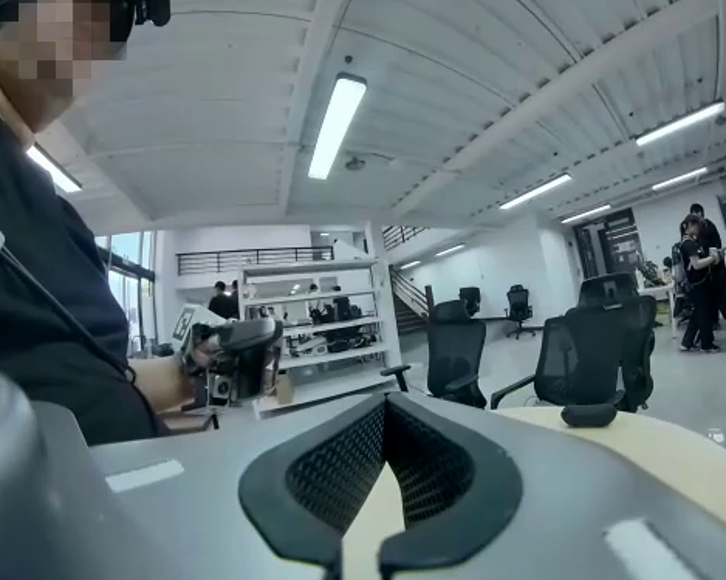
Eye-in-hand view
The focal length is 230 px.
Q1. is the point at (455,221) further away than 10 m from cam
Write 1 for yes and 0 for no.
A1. 0

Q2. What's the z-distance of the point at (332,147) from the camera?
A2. approximately 1.72 m

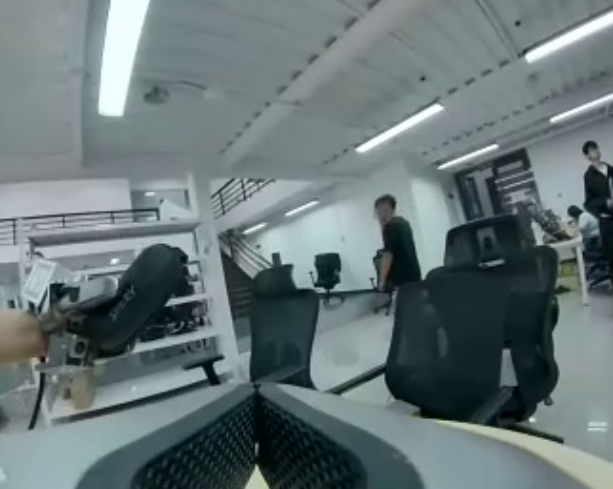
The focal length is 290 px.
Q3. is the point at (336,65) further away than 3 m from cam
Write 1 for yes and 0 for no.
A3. 0

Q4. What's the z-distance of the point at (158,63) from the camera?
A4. approximately 1.84 m

